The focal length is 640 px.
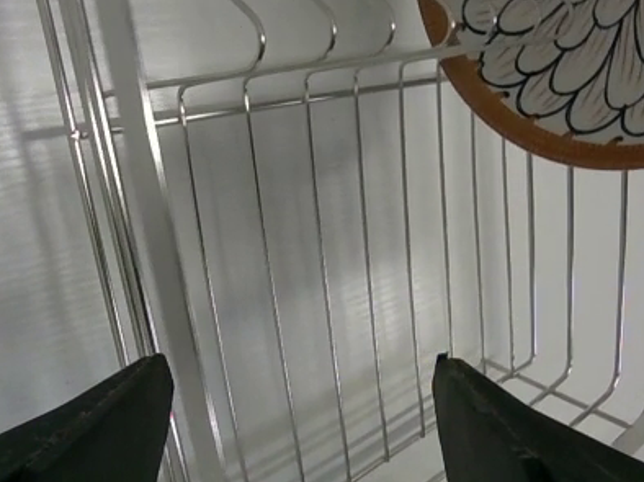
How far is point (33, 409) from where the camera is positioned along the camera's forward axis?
0.764 feet

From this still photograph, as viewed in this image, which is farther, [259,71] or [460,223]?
[460,223]

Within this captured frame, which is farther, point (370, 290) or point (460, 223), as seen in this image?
point (460, 223)

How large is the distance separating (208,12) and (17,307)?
13.8 cm

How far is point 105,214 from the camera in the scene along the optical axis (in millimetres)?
244

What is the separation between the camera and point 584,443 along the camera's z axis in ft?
0.29

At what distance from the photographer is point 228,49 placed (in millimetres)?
274

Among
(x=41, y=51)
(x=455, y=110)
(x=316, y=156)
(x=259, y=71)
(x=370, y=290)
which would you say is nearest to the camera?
(x=41, y=51)

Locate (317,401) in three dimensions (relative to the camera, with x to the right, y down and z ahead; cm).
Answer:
(-0.2, 8.3, 32.8)

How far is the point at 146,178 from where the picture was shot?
5.43 inches

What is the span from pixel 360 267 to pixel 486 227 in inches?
4.52

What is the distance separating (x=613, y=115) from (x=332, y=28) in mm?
131

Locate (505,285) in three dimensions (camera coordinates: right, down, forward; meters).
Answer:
(0.126, 0.030, 0.435)

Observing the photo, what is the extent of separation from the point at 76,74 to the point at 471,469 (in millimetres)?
195

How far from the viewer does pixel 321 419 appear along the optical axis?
33.2 cm

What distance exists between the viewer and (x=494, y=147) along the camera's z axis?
1.349 ft

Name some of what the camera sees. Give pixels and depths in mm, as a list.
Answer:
- racked plate (615,10): 266 mm

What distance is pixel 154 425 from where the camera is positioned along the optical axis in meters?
0.13
